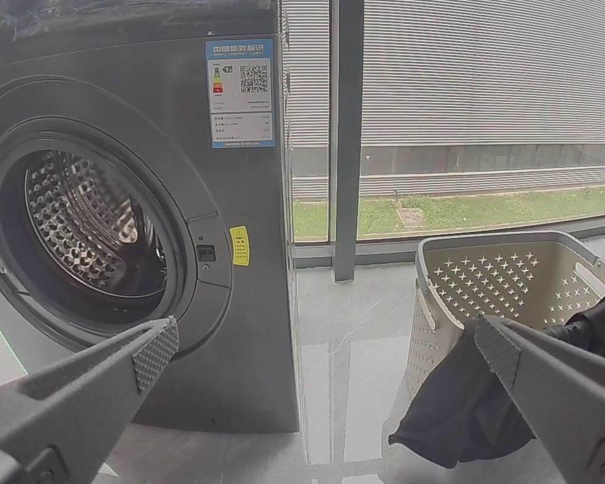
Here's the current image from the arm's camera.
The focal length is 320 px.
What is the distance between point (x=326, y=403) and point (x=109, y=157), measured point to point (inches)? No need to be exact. around 26 in
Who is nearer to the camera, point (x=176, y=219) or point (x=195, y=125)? point (x=195, y=125)
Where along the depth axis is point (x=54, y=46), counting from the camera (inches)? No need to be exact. around 10 in
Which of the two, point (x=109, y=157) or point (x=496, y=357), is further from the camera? point (x=109, y=157)
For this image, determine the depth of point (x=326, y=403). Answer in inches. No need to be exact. around 28 in
